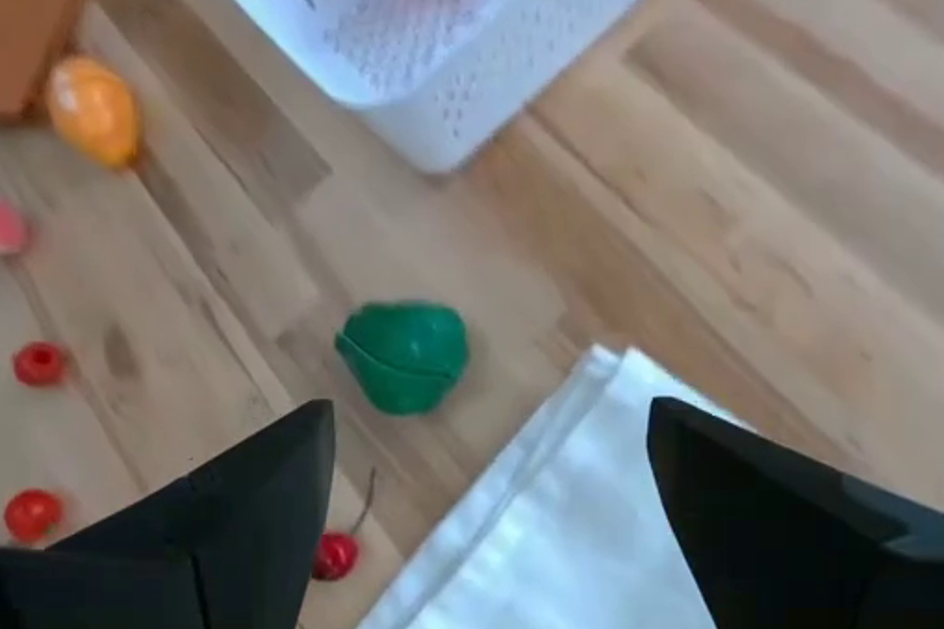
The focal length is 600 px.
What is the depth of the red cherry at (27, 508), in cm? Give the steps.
Actual span ≈ 2.4 cm
Edges: (15, 496), (49, 530)
Apparent span = sqrt((49 - 15)^2 + (530 - 496)^2) = 48 px
Depth = focal length * actual span / apparent span = 600 * 2.4 / 48 = 30.0 cm
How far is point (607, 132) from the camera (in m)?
0.276
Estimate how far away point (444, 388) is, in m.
0.255
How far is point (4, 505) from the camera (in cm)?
32.8
